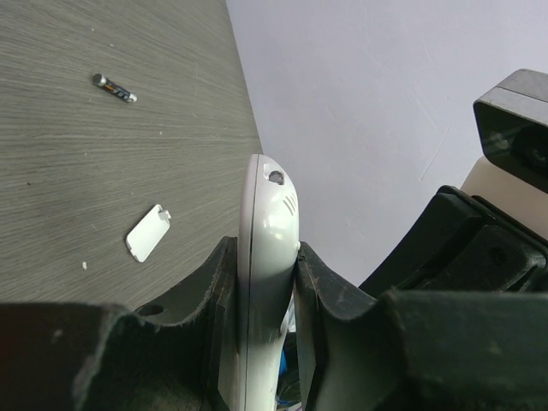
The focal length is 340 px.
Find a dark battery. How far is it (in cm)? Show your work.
Location: (101, 81)
Edges: (93, 77), (135, 99)
Span in the image = √((135 − 93)² + (99 − 77)²) = 47 px
Real span ≈ 4.0 cm
Distance from the camera = focal length × real span ÷ span in the image = 340 × 4.0 ÷ 47 = 28.9 cm
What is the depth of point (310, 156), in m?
0.726
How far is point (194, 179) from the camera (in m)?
0.406
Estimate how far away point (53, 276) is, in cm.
20.7
